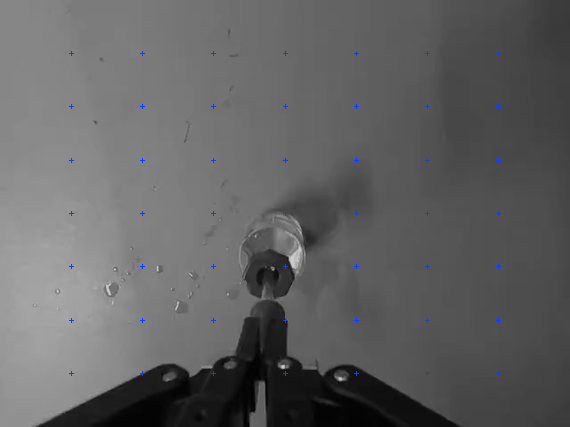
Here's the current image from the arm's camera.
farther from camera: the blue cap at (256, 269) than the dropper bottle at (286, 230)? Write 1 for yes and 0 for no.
0
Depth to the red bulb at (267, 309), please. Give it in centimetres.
That's 15.7 centimetres.
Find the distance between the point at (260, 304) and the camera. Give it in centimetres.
Depth: 16.1 centimetres.
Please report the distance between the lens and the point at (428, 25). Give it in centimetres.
About 30.5 centimetres.
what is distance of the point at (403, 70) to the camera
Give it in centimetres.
31.3 centimetres or so.
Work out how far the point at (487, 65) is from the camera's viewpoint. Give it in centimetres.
Estimated at 31.2 centimetres.
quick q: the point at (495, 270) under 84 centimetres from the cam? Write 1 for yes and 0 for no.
1
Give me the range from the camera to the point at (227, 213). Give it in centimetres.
33.9 centimetres from the camera.
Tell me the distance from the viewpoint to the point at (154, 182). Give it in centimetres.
Estimated at 33.2 centimetres.
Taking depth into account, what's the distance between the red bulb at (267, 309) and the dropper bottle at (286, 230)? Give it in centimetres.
Just about 13.9 centimetres.
